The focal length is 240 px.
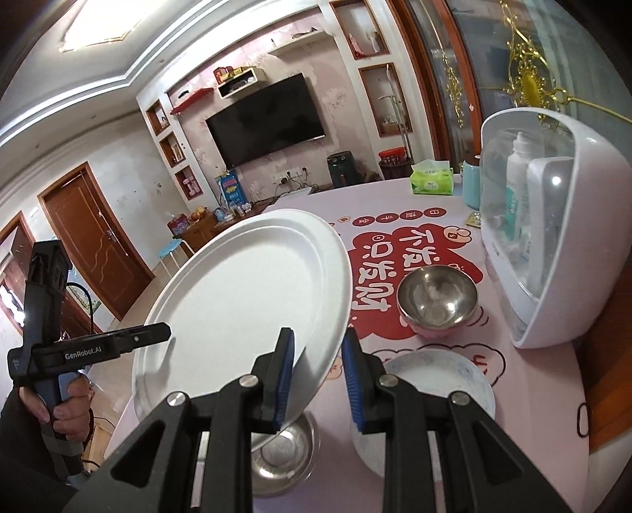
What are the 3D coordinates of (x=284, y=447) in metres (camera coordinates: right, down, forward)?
(-0.045, 0.241, 0.266)

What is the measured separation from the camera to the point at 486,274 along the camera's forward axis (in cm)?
37.0

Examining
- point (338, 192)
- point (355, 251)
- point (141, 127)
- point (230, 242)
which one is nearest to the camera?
point (230, 242)

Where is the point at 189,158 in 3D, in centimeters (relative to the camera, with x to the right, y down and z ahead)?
(-140.5, -125.0, 218.5)

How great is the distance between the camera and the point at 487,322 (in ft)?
0.994

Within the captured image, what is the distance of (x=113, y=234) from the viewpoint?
2519mm

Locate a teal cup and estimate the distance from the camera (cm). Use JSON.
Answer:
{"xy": [471, 185], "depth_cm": 50.8}

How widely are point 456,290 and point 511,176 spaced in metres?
0.198

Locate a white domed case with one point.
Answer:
(553,236)

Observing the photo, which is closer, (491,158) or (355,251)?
(491,158)

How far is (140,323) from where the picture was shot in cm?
221.1

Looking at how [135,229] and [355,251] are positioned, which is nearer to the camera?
[355,251]

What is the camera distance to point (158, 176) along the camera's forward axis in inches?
121.79

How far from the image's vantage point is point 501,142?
24.4cm

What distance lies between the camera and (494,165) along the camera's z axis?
278mm

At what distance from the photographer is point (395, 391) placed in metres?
0.069

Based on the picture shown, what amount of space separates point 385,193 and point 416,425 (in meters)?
0.807

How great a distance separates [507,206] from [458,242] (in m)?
0.180

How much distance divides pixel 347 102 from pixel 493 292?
1.939m
